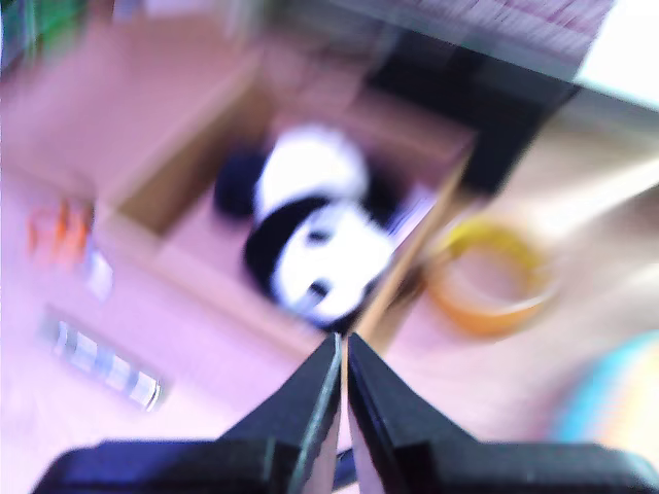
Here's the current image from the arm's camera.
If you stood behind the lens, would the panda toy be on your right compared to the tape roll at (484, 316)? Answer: no
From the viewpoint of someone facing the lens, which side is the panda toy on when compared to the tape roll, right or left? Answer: right
